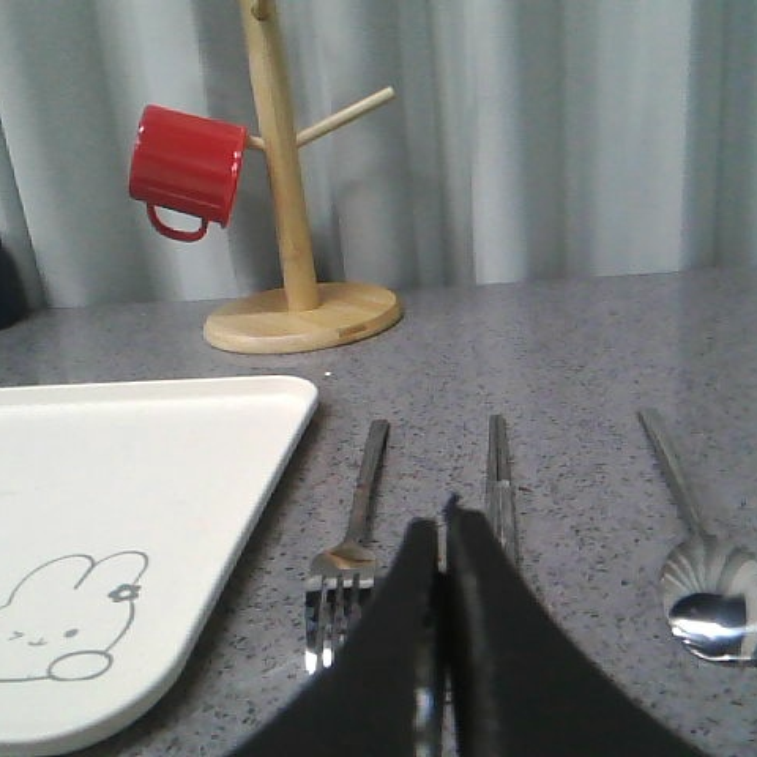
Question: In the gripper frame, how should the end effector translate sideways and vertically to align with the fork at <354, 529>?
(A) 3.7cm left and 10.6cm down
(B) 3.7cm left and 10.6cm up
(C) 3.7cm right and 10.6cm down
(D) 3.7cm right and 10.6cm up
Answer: (A) 3.7cm left and 10.6cm down

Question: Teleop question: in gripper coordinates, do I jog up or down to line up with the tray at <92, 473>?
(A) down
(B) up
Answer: (A) down

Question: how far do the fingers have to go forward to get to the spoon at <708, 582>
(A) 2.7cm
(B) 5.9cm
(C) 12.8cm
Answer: (C) 12.8cm

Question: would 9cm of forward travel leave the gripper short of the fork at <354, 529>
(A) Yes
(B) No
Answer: (A) Yes

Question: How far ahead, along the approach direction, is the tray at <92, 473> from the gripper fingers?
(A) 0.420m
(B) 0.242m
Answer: (B) 0.242m

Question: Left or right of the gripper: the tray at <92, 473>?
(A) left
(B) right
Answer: (A) left

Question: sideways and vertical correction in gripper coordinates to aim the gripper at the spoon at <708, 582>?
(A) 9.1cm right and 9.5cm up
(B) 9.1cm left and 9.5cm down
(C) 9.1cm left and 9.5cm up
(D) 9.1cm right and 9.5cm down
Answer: (D) 9.1cm right and 9.5cm down

